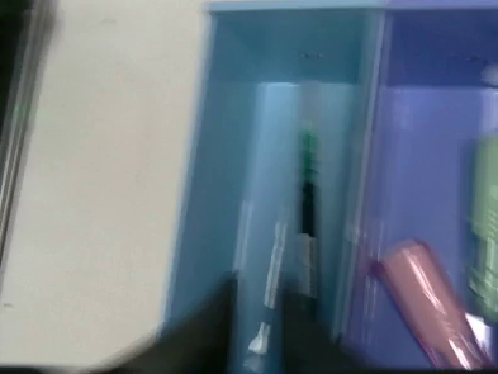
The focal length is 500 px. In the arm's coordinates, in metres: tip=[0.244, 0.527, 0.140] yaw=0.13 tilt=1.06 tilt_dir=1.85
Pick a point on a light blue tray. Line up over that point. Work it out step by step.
Light blue tray: pixel (231, 94)
Going straight down, the gripper lands at: (318, 292)
Offset right in the picture ≈ -0.037 m
Offset up in the picture ≈ 0.095 m
Picture right, in the arm's axes = (cos(yaw), sin(yaw)) = (cos(0.13), sin(0.13)) = (0.992, 0.130)
Picture up, in the arm's axes = (-sin(yaw), cos(yaw)) = (-0.130, 0.992)
Move = offset right * picture right + offset up * picture up = -0.037 * (0.992, 0.130) + 0.095 * (-0.130, 0.992) = (-0.049, 0.089) m
New position = tip + move = (0.244, 0.527) + (-0.049, 0.089) = (0.195, 0.616) m
Distance to move = sqrt((-0.049)^2 + 0.089^2) = 0.102 m
Lined up before moving (within 0.02 m)? 0.102 >= 0.02, so no
